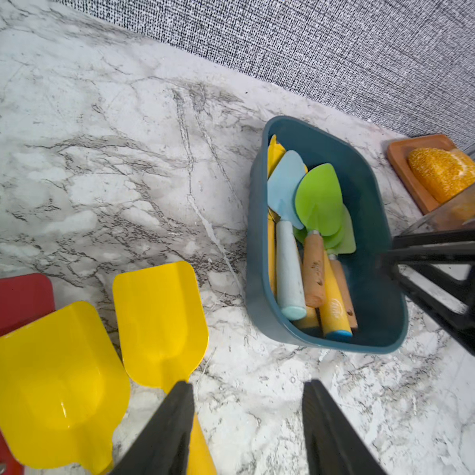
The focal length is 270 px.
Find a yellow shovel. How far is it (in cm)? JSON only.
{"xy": [157, 299], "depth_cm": 21.4}
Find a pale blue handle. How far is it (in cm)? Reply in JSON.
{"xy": [292, 305], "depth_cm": 22.5}
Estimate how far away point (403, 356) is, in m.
0.321
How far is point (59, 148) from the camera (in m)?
0.242
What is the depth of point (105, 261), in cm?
22.2
